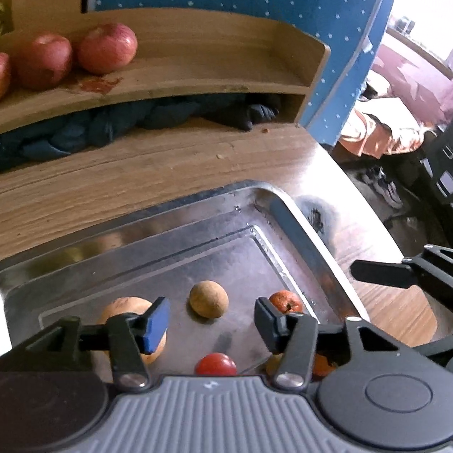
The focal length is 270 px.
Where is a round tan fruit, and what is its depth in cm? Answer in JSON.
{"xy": [208, 298], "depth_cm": 18.6}
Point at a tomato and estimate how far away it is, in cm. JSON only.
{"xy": [216, 363], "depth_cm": 16.2}
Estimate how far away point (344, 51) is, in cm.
32.6
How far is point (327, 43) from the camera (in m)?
0.32
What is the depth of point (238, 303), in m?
0.21
